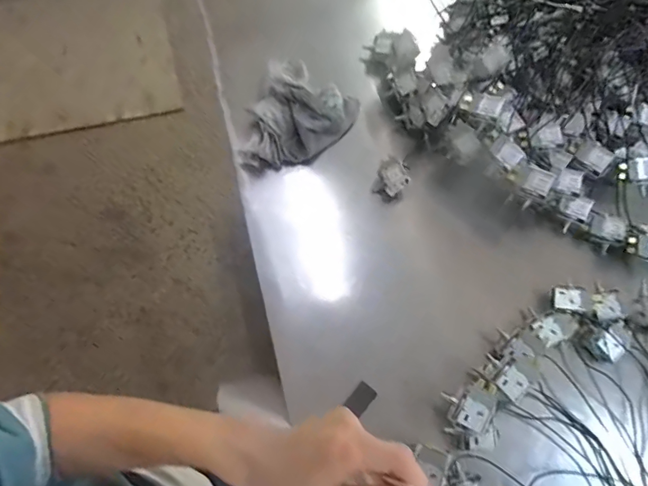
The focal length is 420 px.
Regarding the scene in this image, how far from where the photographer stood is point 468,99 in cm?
58.0

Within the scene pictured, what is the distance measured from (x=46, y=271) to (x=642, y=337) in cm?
147.5

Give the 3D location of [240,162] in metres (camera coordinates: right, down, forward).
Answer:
(-0.129, -0.124, 0.645)

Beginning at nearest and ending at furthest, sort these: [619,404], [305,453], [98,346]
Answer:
[305,453] → [619,404] → [98,346]

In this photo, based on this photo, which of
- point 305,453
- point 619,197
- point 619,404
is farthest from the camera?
point 619,197

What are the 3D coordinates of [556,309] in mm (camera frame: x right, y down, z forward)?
(300, 87, 544)

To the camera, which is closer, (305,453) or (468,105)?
(305,453)

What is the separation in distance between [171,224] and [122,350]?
0.421 metres

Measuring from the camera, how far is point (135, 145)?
4.963 feet

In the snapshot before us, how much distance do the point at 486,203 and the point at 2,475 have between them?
655 mm

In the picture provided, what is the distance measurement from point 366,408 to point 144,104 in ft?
5.157

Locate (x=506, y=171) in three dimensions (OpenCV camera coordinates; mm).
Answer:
(246, -96, 565)

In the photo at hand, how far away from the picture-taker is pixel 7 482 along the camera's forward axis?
30.5 centimetres

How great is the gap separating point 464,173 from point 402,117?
13.6cm

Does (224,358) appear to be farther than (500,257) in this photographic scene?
Yes

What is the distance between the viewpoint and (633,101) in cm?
66.8

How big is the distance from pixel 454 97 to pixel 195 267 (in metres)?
0.997

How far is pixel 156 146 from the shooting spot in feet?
5.002

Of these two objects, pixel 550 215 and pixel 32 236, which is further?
pixel 32 236

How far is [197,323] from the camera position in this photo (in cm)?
129.7

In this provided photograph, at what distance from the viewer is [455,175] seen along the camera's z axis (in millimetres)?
682

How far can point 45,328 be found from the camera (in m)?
1.234

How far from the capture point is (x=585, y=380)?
21.16 inches
